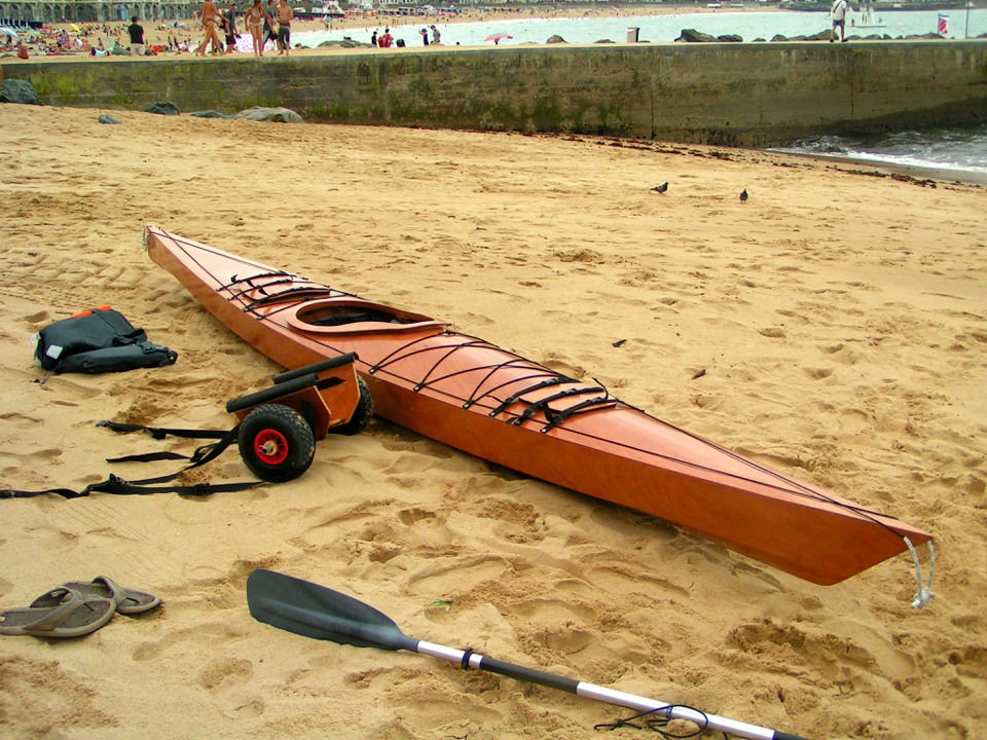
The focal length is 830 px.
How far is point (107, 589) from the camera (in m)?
2.46
